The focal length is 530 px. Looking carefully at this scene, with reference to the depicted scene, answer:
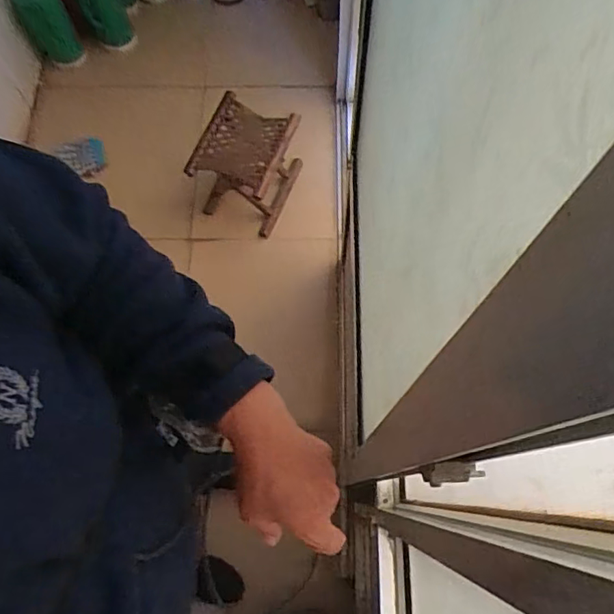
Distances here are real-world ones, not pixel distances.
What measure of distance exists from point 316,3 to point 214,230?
77.8 centimetres

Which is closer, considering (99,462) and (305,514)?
(99,462)

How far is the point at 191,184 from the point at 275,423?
1330mm

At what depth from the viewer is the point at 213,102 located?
6.265ft

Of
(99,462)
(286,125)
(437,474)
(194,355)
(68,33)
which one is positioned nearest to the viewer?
(437,474)

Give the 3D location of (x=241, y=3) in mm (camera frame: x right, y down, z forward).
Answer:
(-209, -972, 1695)

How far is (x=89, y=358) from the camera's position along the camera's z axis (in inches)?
15.97

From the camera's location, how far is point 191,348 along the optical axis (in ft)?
1.36

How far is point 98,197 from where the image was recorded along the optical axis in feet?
1.33

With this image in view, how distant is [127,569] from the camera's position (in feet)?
1.23

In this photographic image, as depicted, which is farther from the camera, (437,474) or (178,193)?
(178,193)

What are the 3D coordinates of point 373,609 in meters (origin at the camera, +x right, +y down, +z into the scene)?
(0.141, 0.641, 1.121)

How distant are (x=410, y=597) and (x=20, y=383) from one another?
58.4 cm

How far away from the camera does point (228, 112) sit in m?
1.46

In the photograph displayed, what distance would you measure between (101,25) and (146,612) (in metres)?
1.99

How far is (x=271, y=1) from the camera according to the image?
5.444 ft

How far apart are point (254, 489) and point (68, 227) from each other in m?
0.24

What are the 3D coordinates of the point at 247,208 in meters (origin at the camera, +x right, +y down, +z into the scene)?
(-0.182, -0.299, 1.610)

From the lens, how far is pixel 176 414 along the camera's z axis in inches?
17.21

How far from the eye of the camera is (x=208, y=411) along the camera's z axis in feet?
1.44

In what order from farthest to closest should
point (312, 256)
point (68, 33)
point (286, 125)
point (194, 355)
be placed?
point (68, 33)
point (312, 256)
point (286, 125)
point (194, 355)

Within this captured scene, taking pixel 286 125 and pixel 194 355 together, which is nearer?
pixel 194 355

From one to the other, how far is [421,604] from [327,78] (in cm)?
156.0
